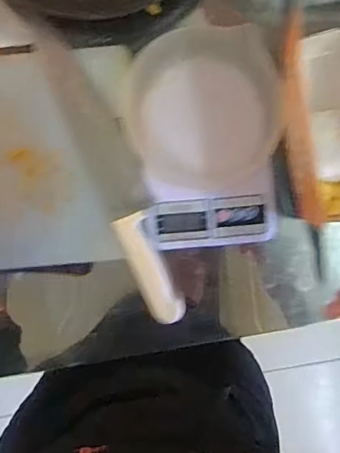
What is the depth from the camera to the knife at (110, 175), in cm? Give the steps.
Edge pixels: (51, 29), (177, 320)
Actual size across the line of sight ≈ 34.1 cm
Apparent size = √((177 − 51)² + (320 − 29)²) = 317 px
Focal length ≈ 490 px
Distance from the camera = focal length × actual size / apparent size = 490 × 34.1 / 317 = 52.7 cm
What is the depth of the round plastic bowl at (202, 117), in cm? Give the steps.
Edge pixels: (205, 25), (205, 190)
Actual size across the line of sight ≈ 17.0 cm
Apparent size = 190 − 25 = 165 px
Distance from the camera = focal length × actual size / apparent size = 490 × 17.0 / 165 = 50.5 cm
